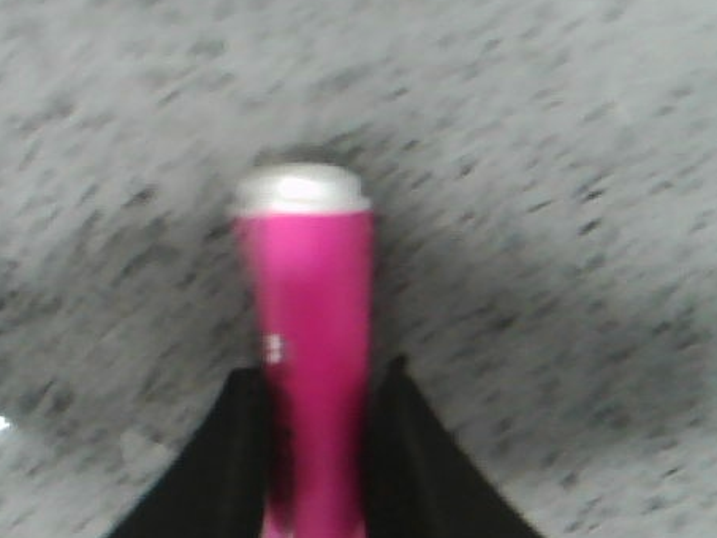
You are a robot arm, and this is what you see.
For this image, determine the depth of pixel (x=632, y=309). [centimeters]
12.9 cm
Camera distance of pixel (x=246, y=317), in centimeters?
11.9 cm
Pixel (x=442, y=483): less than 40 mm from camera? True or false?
False
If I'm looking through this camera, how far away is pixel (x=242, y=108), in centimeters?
11.2 cm
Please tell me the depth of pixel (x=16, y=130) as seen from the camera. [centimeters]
10.8 cm
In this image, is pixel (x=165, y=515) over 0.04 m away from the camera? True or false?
True
